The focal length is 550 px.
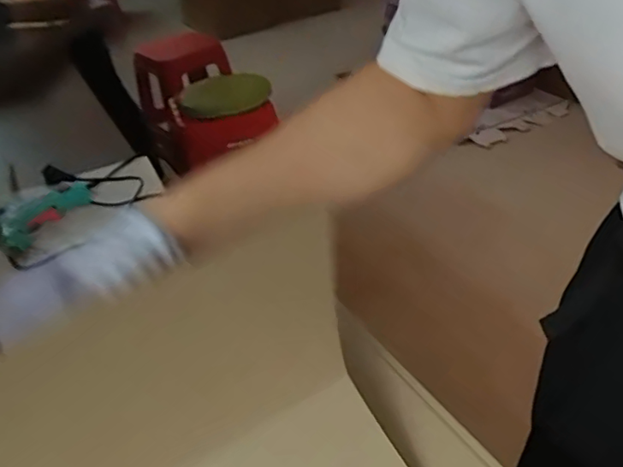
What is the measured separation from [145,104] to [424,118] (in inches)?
99.87

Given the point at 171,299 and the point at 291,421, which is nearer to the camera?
the point at 171,299

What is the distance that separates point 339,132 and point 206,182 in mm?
86

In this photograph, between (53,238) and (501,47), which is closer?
(501,47)

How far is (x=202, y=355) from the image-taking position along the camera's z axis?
31.3 cm

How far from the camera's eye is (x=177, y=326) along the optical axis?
0.295 meters

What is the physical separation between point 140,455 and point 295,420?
93 mm

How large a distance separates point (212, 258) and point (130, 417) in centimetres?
10.3

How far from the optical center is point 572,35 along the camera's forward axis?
263mm

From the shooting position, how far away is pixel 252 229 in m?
0.286

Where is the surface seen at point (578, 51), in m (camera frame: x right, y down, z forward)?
(0.132, -0.090, 0.267)

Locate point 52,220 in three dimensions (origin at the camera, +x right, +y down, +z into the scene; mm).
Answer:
(-329, -17, 722)

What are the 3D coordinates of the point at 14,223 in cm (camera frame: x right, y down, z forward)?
(-35.0, -1.2, 67.4)

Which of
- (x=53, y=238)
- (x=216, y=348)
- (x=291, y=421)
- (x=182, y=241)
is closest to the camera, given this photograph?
(x=182, y=241)

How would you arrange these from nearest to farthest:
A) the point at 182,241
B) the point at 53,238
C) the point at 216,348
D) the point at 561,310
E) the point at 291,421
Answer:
the point at 182,241
the point at 216,348
the point at 291,421
the point at 561,310
the point at 53,238

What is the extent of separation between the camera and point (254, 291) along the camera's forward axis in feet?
1.007

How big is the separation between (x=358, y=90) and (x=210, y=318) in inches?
6.71

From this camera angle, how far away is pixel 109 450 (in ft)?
1.003

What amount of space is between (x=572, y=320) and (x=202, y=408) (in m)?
0.347

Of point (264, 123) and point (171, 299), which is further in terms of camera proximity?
point (264, 123)

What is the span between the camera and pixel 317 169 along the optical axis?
0.314 meters

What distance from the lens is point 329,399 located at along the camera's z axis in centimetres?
35.6

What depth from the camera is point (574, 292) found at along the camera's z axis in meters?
0.502
